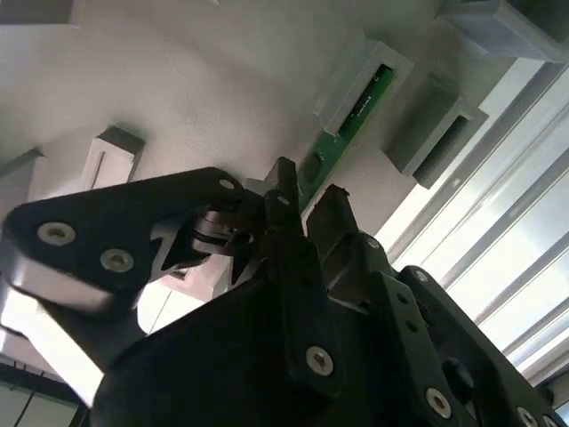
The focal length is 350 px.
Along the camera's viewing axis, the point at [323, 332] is 7.2 centimeters out.
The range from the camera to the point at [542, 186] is 17.6 centimeters.
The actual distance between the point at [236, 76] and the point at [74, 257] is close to 10.0 centimeters.
